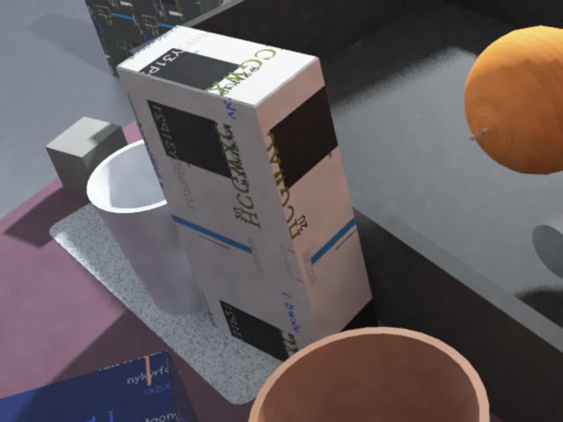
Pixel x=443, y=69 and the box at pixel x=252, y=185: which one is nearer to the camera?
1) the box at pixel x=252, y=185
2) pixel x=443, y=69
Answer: 1)
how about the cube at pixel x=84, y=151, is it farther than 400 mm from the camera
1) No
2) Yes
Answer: 2)
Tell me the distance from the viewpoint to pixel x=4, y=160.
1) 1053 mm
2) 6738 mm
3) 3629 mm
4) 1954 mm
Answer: 4)
